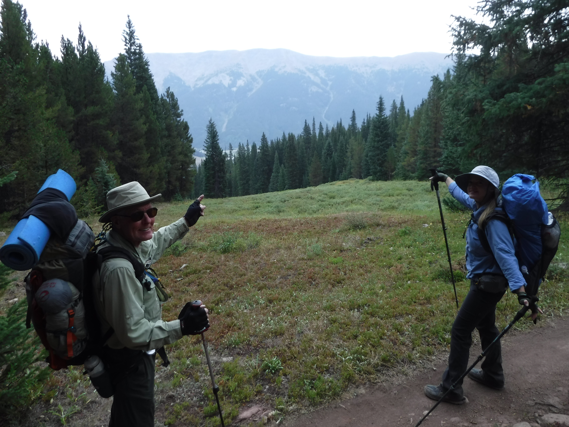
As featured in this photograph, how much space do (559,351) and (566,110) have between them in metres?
8.75

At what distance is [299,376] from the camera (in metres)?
4.92

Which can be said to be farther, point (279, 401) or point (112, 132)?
point (112, 132)

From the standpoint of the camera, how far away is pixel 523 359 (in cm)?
496

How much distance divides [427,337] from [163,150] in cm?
3944

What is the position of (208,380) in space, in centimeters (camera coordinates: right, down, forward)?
(-119, 262, 497)

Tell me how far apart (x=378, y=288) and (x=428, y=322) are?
6.36ft

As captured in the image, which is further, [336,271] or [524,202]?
[336,271]

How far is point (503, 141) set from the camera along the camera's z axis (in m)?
12.1

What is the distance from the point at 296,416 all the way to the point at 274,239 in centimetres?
991

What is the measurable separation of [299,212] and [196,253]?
14.2 m

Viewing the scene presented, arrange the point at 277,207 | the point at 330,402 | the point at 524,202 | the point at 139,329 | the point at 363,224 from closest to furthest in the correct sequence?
the point at 139,329 → the point at 524,202 → the point at 330,402 → the point at 363,224 → the point at 277,207

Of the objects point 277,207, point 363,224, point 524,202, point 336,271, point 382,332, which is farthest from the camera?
point 277,207

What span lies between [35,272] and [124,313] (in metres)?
0.65

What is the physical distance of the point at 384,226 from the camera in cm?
1491

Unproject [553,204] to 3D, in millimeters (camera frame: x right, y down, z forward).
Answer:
(12382, -434, 14578)

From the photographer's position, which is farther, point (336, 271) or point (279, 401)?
point (336, 271)

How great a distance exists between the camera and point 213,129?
59.7 metres

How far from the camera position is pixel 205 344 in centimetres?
324

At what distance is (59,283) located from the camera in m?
2.17

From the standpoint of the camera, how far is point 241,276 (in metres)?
9.87

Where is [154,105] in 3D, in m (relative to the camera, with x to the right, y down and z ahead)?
(-16.34, -13.51, 39.75)

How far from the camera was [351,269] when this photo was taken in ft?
31.9
